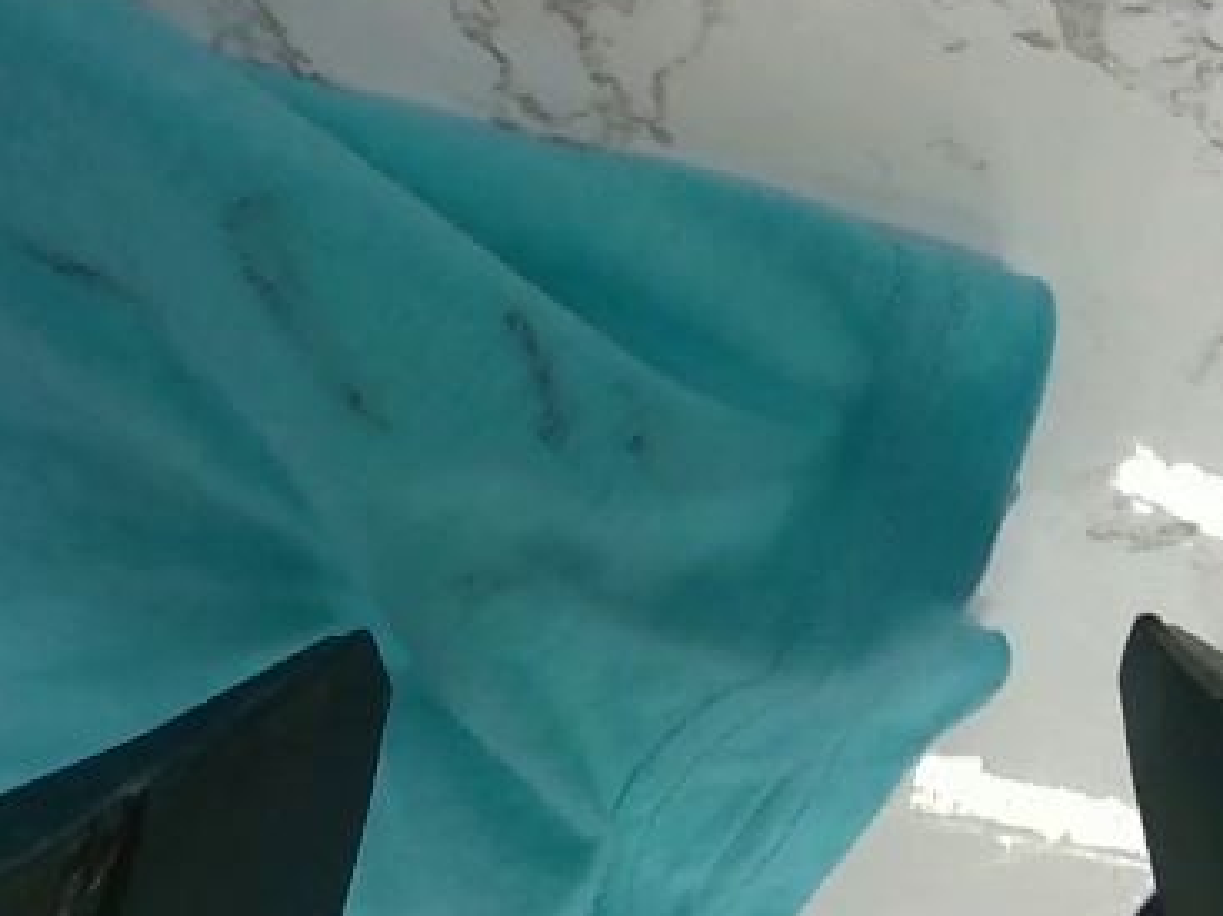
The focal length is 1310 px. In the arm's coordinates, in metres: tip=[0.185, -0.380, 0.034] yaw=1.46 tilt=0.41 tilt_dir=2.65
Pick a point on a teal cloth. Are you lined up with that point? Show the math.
Teal cloth: pixel (128, 364)
Where the gripper would land: (733, 614)
Gap right in the image: about -0.060 m
Gap up in the image: about 0.037 m
Image right, in the arm's axes = (cos(yaw), sin(yaw)) = (cos(1.46), sin(1.46)) = (0.111, 0.994)
Image up, in the arm's axes = (-sin(yaw), cos(yaw)) = (-0.994, 0.111)
Move = gap right * image right + gap up * image up = -0.060 * (0.111, 0.994) + 0.037 * (-0.994, 0.111) = (-0.043, -0.056) m
Goal = tip + move = (0.185, -0.380) + (-0.043, -0.056) = (0.142, -0.436) m
Distance to move = sqrt((-0.043)^2 + (-0.056)^2) = 0.071 m
Lined up (within 0.02 m)? 0.071 >= 0.02, so no
